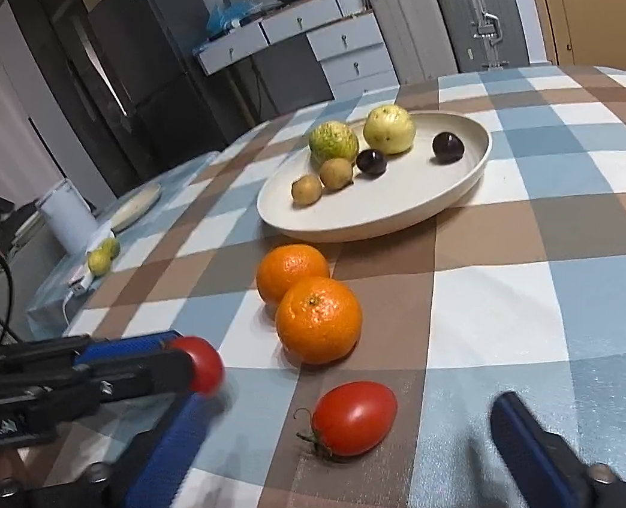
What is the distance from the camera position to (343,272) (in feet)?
0.788

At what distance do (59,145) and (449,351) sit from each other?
362.2 centimetres

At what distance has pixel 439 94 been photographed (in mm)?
474

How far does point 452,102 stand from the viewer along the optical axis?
42.9 centimetres

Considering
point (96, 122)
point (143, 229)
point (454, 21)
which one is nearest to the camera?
point (143, 229)

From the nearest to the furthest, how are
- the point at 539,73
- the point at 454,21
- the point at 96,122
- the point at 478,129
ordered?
the point at 478,129
the point at 539,73
the point at 454,21
the point at 96,122

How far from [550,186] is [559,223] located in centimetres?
4.6

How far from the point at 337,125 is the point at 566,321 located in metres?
0.272

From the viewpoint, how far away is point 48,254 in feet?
3.745

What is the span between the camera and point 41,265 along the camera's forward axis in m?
1.114

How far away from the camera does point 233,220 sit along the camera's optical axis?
38.9 cm

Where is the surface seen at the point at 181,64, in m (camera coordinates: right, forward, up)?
(-0.802, 1.913, 1.151)

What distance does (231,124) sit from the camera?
2226 mm

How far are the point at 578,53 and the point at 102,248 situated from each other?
8.522 feet

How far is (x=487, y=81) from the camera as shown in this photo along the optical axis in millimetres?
460

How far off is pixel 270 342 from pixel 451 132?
0.226 meters

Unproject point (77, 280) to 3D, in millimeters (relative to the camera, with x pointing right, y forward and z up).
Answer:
(-559, 743, -44)

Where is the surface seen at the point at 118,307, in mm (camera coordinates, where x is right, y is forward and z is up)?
(-215, 361, -52)

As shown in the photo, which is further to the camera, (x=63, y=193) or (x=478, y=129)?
(x=63, y=193)

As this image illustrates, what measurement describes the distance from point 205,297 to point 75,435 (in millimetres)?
166

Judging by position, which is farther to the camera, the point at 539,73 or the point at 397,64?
the point at 397,64

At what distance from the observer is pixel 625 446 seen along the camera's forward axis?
0.287ft

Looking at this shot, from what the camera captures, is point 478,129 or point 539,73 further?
point 539,73
